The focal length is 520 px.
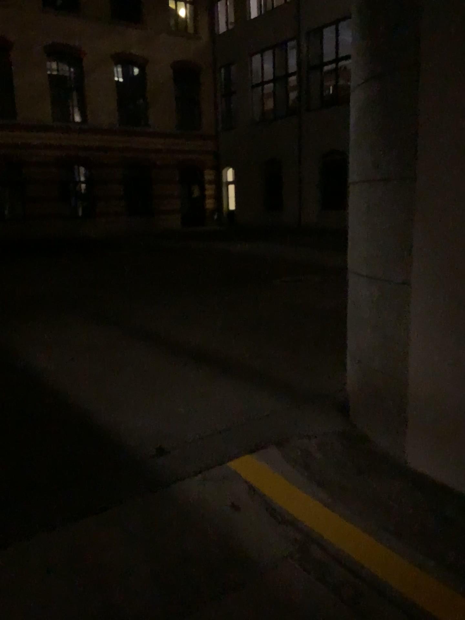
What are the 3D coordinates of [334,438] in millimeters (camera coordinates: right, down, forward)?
(600, 790, 3035)

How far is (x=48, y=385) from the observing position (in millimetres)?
4254

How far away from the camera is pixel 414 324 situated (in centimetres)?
257

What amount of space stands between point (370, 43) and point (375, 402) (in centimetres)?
191

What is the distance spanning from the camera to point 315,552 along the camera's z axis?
6.96 ft

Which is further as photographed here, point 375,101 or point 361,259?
point 361,259

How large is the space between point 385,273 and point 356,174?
23.5 inches

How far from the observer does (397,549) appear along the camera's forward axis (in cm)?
212

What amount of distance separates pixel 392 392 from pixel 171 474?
124cm

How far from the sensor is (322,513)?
7.73 feet

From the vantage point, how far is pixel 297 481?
2605 mm

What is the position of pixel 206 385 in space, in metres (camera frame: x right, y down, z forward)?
(-0.20, 0.64, 4.04)

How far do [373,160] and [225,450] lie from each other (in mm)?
1771

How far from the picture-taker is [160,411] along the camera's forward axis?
11.7 feet

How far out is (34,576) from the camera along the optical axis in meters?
2.01

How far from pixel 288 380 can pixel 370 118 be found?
2.09m

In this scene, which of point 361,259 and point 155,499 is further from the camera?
point 361,259

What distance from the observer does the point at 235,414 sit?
3445mm

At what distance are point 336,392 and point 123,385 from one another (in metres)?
1.67

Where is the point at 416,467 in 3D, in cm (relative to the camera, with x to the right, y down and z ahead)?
(94, 84, 265)
